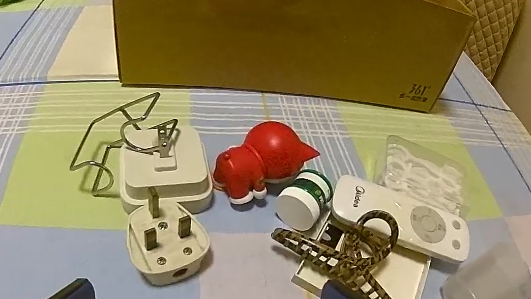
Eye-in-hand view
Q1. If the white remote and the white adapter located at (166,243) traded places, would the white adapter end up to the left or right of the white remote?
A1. right

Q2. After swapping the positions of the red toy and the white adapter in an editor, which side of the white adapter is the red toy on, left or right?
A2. left

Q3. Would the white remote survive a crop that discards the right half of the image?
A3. no

